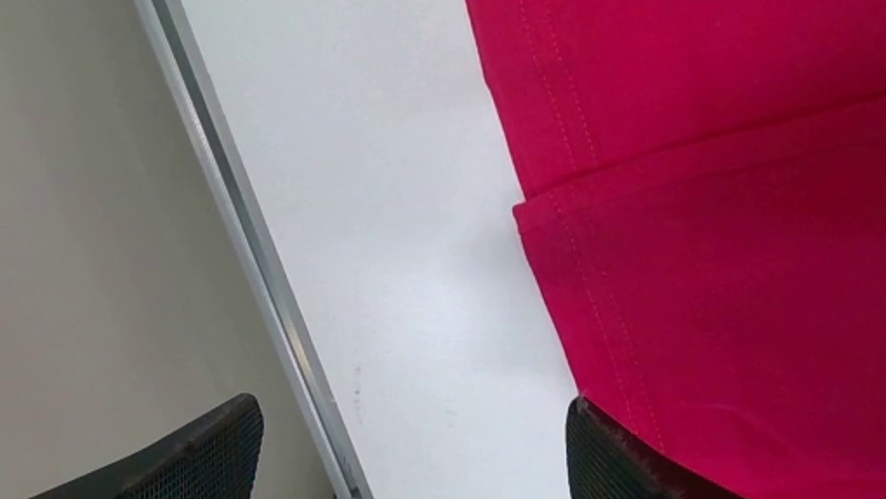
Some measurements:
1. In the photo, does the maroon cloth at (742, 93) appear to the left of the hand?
No
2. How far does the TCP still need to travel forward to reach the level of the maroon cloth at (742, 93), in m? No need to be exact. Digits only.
0.07
